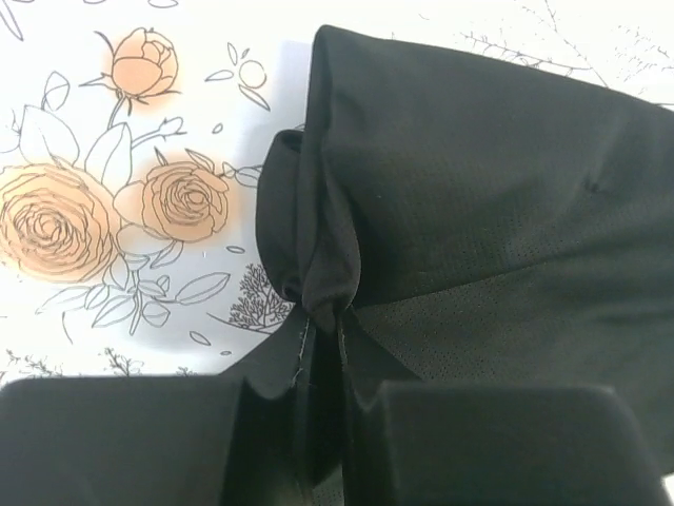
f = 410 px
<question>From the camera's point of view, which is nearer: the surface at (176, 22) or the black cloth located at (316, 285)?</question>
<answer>surface at (176, 22)</answer>
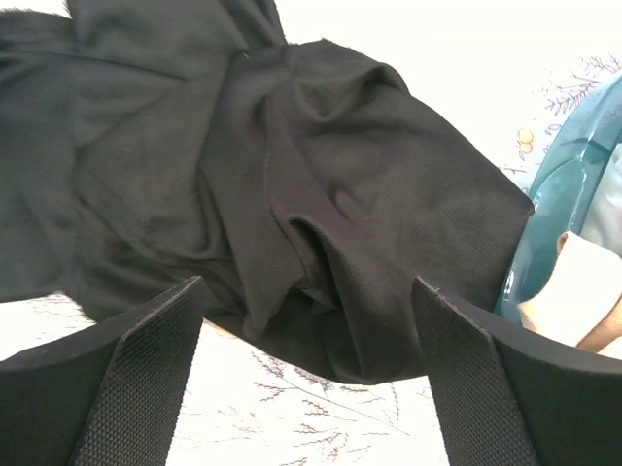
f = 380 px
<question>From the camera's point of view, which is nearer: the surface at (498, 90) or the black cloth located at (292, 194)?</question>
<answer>black cloth located at (292, 194)</answer>
